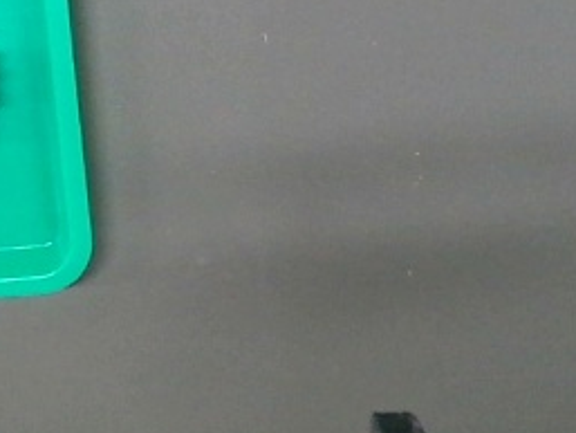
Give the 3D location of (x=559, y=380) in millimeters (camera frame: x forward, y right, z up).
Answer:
(681, 197, -119)

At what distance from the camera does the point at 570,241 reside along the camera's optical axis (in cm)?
64.7

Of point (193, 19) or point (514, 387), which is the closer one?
point (193, 19)

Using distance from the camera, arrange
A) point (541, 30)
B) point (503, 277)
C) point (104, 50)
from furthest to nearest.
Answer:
point (503, 277) → point (541, 30) → point (104, 50)

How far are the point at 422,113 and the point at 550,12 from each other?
0.106m

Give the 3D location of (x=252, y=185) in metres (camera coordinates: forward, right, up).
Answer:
(0.601, -0.026, 0.022)

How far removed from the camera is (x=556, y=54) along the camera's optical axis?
603mm

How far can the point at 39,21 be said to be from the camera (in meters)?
0.546

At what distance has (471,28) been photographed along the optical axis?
1.933ft

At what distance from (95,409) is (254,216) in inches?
7.32

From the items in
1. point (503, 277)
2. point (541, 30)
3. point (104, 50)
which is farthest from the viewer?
point (503, 277)

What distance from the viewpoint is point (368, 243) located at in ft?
2.054

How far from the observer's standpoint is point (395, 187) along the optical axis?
616mm

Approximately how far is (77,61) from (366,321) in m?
0.276

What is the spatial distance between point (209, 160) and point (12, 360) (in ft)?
0.669

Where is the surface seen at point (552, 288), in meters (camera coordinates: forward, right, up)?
(0.657, 0.187, -0.050)

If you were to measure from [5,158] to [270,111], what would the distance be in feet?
0.597

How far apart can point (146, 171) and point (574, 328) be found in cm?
33.2

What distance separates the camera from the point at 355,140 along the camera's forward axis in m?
0.601

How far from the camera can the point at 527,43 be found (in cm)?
59.8

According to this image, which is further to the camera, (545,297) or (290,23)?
(545,297)

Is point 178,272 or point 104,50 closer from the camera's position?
point 104,50

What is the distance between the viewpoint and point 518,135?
0.617 meters
